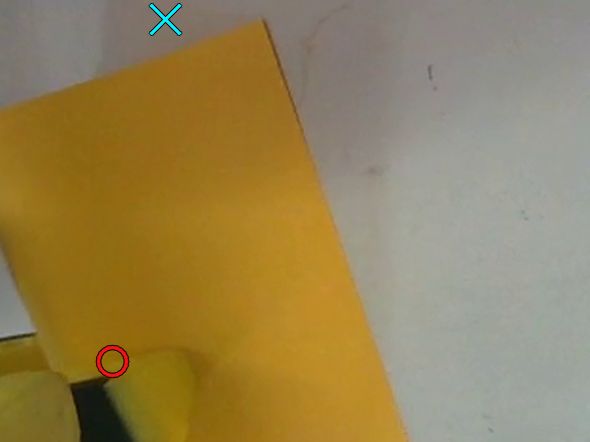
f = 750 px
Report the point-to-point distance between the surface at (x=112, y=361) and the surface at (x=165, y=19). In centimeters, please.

11.0 cm or so.

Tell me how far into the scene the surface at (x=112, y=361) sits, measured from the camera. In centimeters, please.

Roughly 23.5 cm from the viewpoint.

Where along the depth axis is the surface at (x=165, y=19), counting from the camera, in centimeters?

I'd say 25.0 cm.

